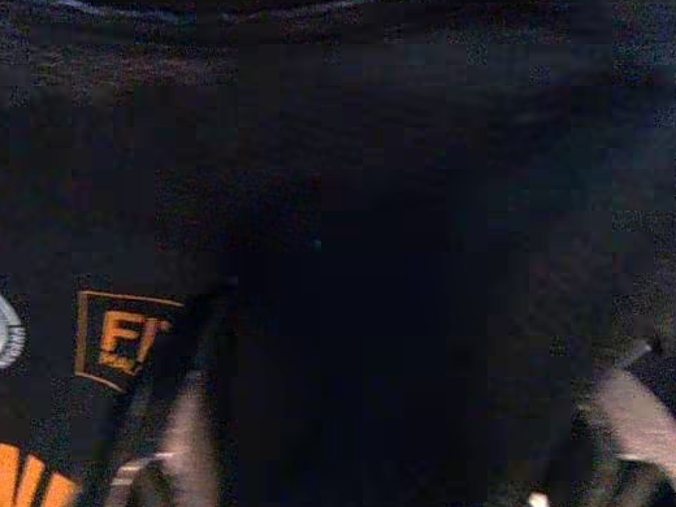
Find the depth of the spot at (406, 11). Reply in plain English. It's 7.2 centimetres away.
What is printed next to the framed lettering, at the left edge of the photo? A partly visible round emblem.
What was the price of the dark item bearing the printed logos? The photo cannot tell.
How far is the spot at (104, 360) from the spot at (558, 449)? Reply in plain English. The distance is about 8.8 centimetres.
how far away is the spot at (558, 449) from the camera in this shot
Reply in plain English. 6.9 centimetres.
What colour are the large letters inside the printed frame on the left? Orange.
hey which is further back, the black cloth seen at (334, 178) or the spot at (104, 360)
Reply in plain English. The spot at (104, 360) is deeper.
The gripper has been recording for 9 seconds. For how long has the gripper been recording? The gripper has been recording for 9 seconds.
